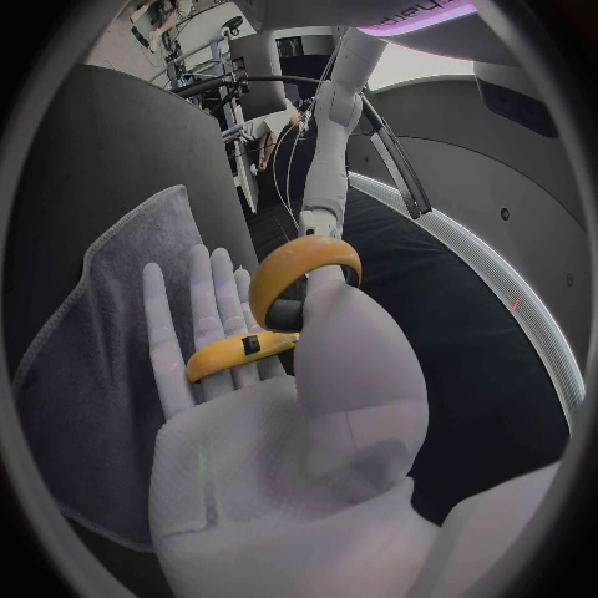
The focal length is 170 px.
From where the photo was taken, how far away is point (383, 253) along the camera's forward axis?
1.438 m

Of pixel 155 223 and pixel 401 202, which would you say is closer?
pixel 155 223

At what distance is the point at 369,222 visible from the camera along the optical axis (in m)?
1.801

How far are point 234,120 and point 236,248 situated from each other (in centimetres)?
109.0

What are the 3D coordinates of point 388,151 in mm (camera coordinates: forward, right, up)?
(550, 401, 509)

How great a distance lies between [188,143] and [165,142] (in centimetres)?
9.3

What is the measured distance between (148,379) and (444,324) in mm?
1363

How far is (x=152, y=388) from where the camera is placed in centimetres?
11.0

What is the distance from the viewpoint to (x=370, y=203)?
82.00 inches

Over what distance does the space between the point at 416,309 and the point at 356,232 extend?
3.227 ft

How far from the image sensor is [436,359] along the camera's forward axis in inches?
30.12

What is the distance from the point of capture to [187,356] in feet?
0.541

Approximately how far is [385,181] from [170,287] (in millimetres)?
2450

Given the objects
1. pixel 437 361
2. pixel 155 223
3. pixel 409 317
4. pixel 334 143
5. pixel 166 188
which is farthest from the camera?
pixel 409 317

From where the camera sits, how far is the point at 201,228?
265 mm

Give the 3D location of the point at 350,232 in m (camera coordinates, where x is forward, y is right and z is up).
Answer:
(1.743, 0.617, 0.591)

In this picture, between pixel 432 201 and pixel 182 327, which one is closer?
pixel 182 327

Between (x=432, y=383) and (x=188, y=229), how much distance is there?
45.28 inches

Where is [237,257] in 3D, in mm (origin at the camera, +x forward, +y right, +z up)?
(455, -163, 95)

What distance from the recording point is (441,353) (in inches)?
30.27

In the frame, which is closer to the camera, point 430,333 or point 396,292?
point 430,333

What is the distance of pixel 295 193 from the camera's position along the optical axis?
7.824 ft

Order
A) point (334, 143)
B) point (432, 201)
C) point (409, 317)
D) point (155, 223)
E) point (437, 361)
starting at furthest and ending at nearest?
point (432, 201), point (409, 317), point (437, 361), point (334, 143), point (155, 223)
